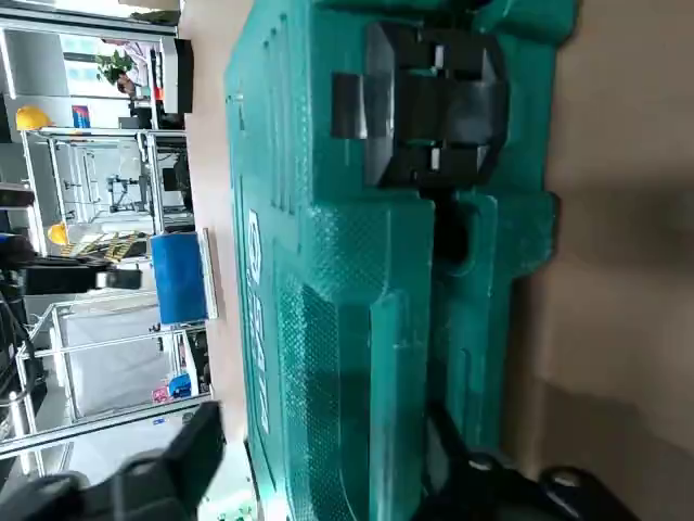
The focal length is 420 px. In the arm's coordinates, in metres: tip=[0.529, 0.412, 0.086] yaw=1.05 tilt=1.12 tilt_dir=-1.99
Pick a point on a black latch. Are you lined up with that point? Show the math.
Black latch: pixel (434, 104)
Spot straight below the gripper: (505, 361)
Offset right in the picture ≈ 0.023 m, after correcting for the viewing angle (in raw pixels, the point is left of the landing spot)
Offset up in the picture ≈ 0.105 m
Picture right, in the arm's axes = (cos(yaw), sin(yaw)) = (cos(1.05), sin(1.05)) = (0.498, 0.867)
Picture up, in the arm's axes = (-sin(yaw), cos(yaw)) = (-0.867, 0.498)
Move = offset right × picture right + offset up × picture up = 0.023 × (0.498, 0.867) + 0.105 × (-0.867, 0.498) = (-0.080, 0.072) m
Goal = tip + move = (0.529, 0.412) + (-0.080, 0.072) = (0.449, 0.484) m
Distance to move = √((-0.080)² + 0.072²) = 0.108 m
Lined up (within 0.02 m)? 0.108 ≥ 0.02, so no
